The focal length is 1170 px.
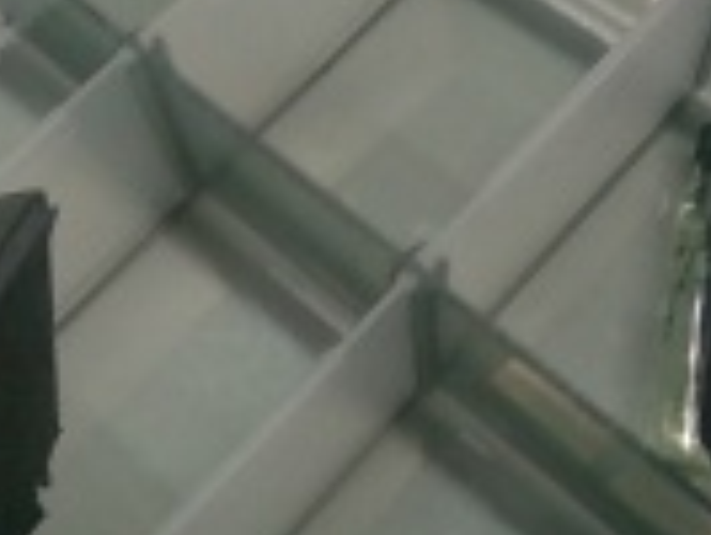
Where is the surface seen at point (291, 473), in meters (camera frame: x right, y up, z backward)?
(-0.008, -0.025, -0.143)

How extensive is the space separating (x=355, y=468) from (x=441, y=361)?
0.020 m

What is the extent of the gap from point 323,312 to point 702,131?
62 mm

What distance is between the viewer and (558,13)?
0.630 feet

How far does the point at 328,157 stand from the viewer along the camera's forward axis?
0.185m

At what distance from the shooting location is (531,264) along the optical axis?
17.2 centimetres

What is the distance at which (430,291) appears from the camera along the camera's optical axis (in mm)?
136

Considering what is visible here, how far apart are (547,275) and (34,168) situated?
0.076 metres

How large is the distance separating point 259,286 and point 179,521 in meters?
0.059

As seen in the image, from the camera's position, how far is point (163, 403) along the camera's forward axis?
0.564 feet

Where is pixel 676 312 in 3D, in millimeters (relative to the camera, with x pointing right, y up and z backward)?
(46, -6, -171)

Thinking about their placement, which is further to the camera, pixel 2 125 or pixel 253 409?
pixel 2 125

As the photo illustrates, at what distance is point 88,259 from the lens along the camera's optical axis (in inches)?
6.77

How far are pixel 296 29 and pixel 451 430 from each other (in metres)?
0.064

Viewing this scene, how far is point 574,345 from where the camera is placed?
0.170 m

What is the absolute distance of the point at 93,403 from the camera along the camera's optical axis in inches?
6.79

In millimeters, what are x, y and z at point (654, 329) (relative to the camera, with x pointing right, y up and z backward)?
(42, -9, -170)

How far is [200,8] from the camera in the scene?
0.504ft

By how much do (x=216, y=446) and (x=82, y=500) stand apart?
21mm
